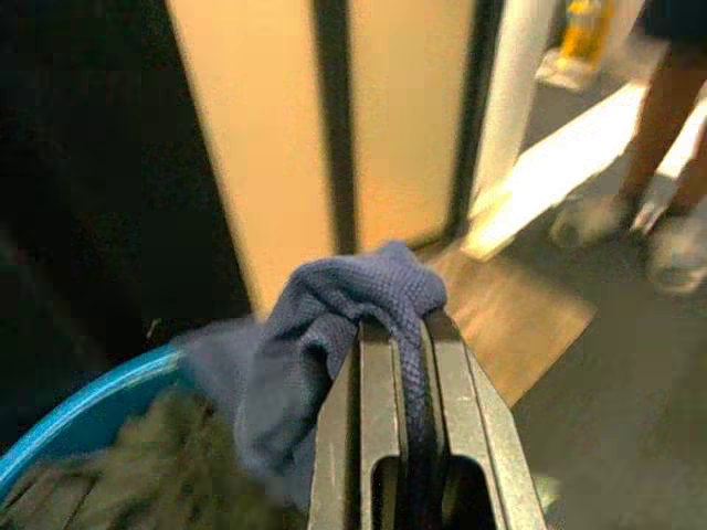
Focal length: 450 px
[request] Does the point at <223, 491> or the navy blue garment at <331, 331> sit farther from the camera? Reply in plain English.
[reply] Comparing the point at <223, 491> with the navy blue garment at <331, 331>, the object at greater depth is the point at <223, 491>.
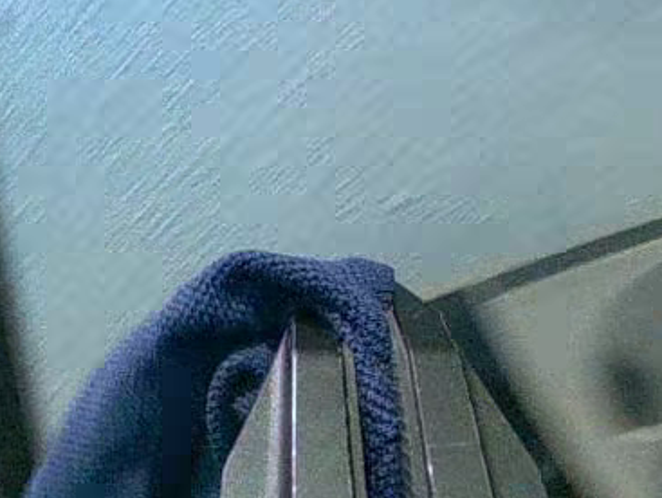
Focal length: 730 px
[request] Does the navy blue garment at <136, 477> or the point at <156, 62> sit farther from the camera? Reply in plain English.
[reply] Comparing the navy blue garment at <136, 477> with the point at <156, 62>, the object at greater depth is the point at <156, 62>.
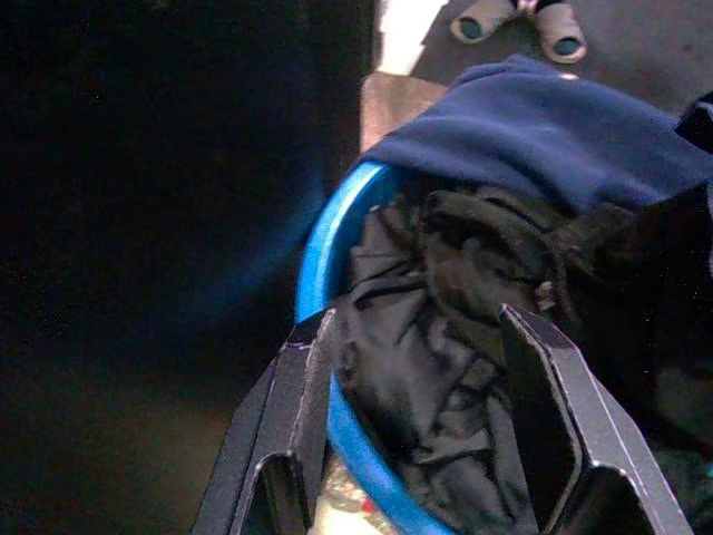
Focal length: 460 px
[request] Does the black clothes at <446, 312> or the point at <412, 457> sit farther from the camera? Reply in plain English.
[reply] Comparing the black clothes at <446, 312> with the point at <412, 457>, the object at greater depth is the black clothes at <446, 312>.
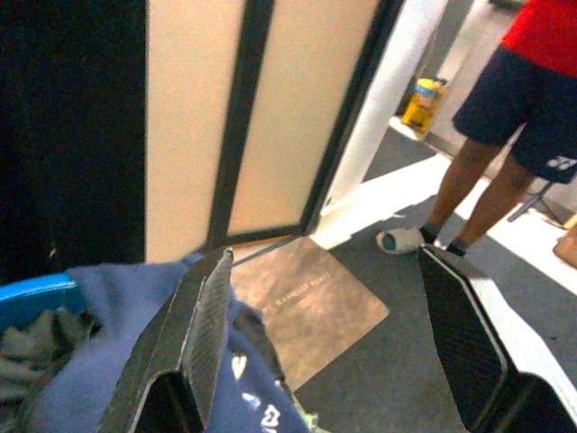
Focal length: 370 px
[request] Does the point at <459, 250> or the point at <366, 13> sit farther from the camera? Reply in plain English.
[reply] Comparing the point at <459, 250> with the point at <366, 13>, the object at greater depth is the point at <459, 250>.
